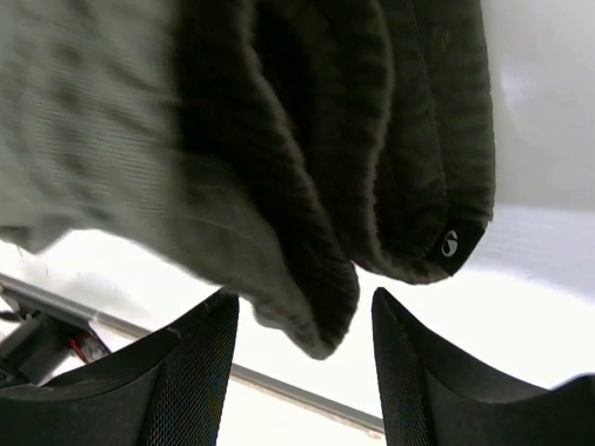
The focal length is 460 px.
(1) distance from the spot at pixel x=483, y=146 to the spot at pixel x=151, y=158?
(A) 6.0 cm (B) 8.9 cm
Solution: (B)
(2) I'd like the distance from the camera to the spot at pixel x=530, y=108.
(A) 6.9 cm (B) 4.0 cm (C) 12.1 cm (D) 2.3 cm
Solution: (C)
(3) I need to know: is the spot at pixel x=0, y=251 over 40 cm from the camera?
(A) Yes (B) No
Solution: (A)
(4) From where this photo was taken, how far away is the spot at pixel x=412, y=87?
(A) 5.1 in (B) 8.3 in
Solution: (A)
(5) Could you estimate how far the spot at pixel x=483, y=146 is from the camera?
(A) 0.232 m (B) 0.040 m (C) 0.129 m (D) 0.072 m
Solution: (C)
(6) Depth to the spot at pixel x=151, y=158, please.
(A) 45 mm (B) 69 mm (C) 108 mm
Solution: (C)
